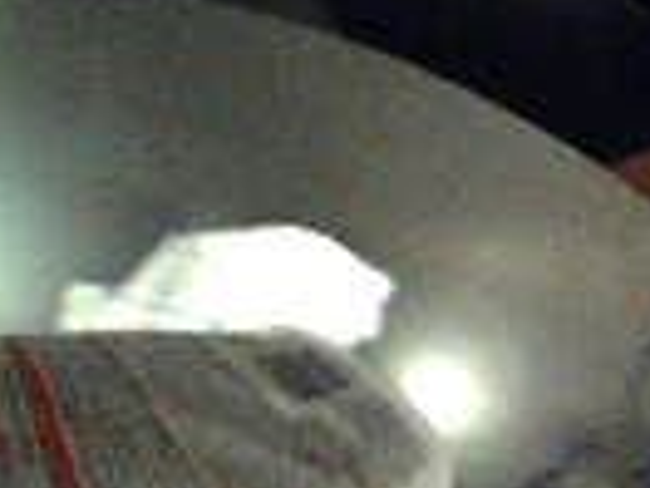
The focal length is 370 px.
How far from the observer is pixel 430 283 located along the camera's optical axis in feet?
1.343

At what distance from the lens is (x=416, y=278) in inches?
16.06

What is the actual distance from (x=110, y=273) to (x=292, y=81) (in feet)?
0.955

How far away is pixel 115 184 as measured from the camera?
1.171ft

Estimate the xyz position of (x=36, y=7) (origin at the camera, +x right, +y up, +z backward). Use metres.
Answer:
(-0.397, 0.361, -0.379)

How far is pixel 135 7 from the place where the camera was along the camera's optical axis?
0.401 meters

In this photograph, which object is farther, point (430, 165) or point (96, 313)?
point (430, 165)

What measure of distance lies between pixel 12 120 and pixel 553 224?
2.267 ft

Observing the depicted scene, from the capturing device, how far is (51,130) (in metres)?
0.360

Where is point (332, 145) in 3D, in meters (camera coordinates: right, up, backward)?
(0.010, 0.108, -0.407)

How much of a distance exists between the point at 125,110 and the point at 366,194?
0.293 metres

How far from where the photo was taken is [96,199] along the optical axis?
0.349 meters

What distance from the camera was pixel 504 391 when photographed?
16.14 inches

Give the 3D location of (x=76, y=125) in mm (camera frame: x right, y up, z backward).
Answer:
(-287, 147, -368)

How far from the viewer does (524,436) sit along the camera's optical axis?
0.411 m

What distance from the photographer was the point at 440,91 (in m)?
0.429

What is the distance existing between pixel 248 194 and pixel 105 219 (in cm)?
15.5

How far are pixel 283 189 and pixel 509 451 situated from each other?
16.50 inches

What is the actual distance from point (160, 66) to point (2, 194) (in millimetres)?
247
